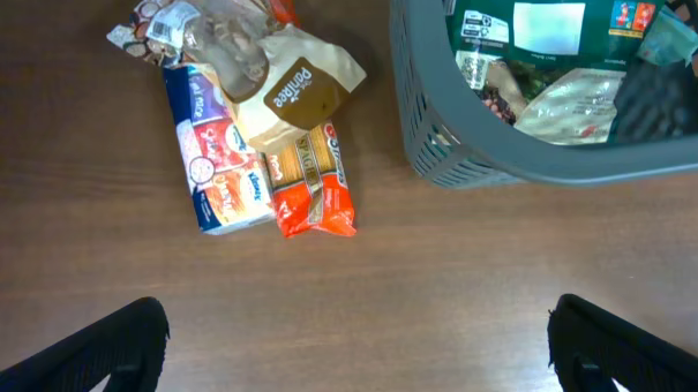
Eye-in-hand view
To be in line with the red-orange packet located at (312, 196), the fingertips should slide 6 cm to the left.
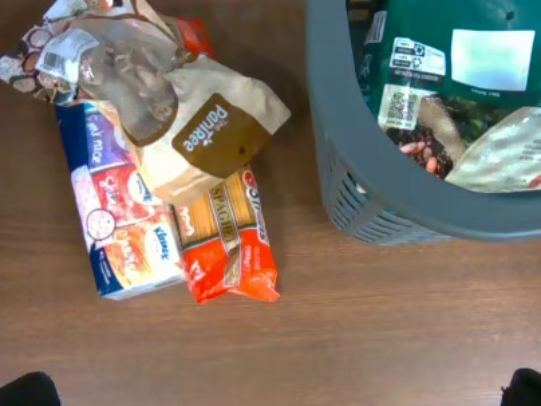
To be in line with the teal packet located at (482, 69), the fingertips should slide 15 cm to the right.
